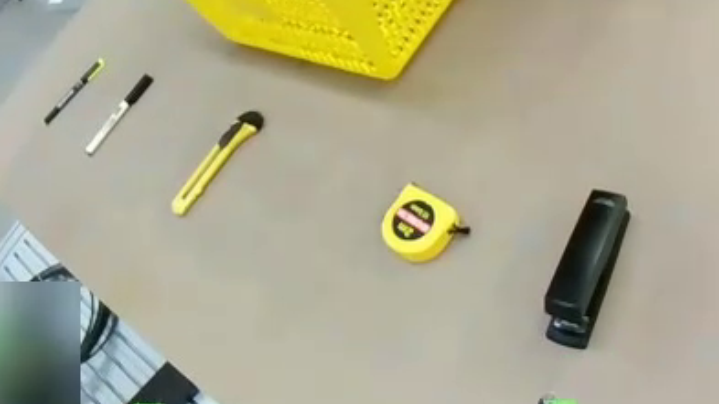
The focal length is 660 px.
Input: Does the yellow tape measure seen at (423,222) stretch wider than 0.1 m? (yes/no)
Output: No.
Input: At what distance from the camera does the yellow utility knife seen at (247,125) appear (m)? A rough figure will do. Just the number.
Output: 0.73
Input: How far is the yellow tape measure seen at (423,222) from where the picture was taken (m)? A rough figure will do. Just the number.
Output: 0.56
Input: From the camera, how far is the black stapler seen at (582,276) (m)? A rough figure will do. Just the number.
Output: 0.44
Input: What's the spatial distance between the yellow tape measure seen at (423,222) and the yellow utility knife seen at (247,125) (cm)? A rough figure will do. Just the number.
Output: 27
